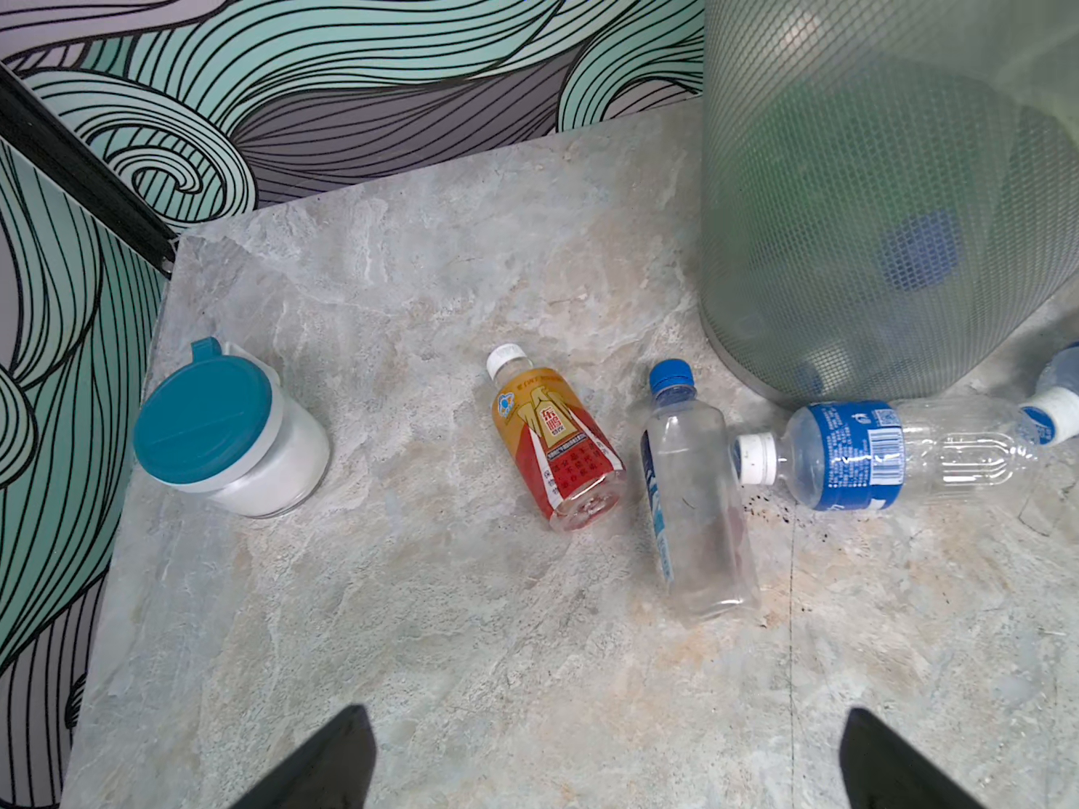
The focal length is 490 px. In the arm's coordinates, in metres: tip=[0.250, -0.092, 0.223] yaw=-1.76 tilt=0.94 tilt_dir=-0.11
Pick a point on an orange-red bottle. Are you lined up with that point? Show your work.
Orange-red bottle: at (569, 464)
Going straight down, the gripper lands at: (639, 720)
Gap right in the image ≈ -0.035 m
Gap up in the image ≈ 0.130 m
Image right, in the arm's axes = (cos(yaw), sin(yaw)) = (cos(-1.76), sin(-1.76)) = (-0.188, -0.982)
Image up, in the arm's axes = (-sin(yaw), cos(yaw)) = (0.982, -0.188)
Move = gap right × image right + gap up × image up = -0.035 × (-0.188, -0.982) + 0.130 × (0.982, -0.188) = (0.134, 0.010) m
Target = tip + move = (0.250, -0.092) + (0.134, 0.010) = (0.384, -0.082) m
Length of the move = √(0.134² + 0.010²) = 0.134 m
Lined up (within 0.02 m)? 0.134 ≥ 0.02, so no
